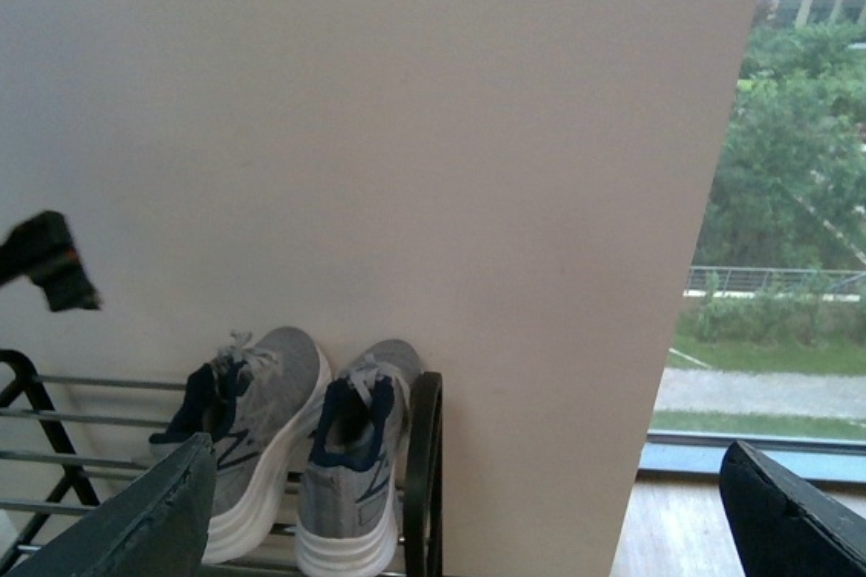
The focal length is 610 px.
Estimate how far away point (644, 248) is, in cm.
57.9
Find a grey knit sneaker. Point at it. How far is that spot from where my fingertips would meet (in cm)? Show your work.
Where the fingertips would meet: pixel (467, 456), depth ≈ 10.0 cm
Grey knit sneaker: pixel (346, 507), depth ≈ 49.1 cm
Ahead = object depth - fingertip depth = 49.1 - 10.0 = 39.1 cm
Right of the fingertips ≈ -6.7 cm
Down from the fingertips ≈ 12.9 cm
Total distance = sqrt(ahead^2 + right^2 + down^2) = sqrt(39.1^2 + (-6.7)^2 + 12.9^2) = 41.7 cm
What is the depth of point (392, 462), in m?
0.533
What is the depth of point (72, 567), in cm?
6.9
